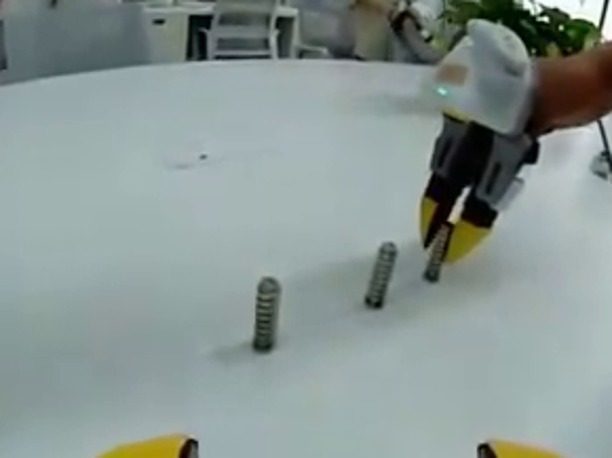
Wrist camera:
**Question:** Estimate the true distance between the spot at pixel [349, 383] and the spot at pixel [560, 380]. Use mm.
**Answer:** 175

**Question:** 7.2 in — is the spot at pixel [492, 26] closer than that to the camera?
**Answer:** Nope.

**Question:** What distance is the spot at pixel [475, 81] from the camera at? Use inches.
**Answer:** 10.8

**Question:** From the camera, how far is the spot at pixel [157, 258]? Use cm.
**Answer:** 38.0

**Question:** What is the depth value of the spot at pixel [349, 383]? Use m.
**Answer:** 0.290

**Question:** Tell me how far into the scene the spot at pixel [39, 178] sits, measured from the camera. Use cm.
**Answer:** 48.1

